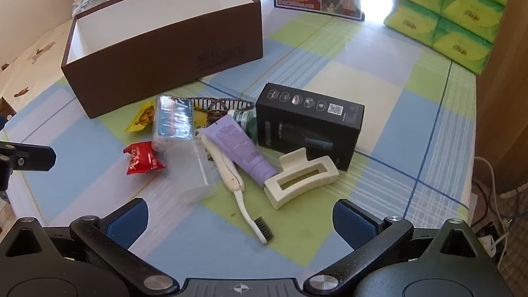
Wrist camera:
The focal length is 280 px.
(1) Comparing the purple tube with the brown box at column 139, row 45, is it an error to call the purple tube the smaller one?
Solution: no
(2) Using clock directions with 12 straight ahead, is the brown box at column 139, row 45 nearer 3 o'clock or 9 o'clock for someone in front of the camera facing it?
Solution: 3 o'clock
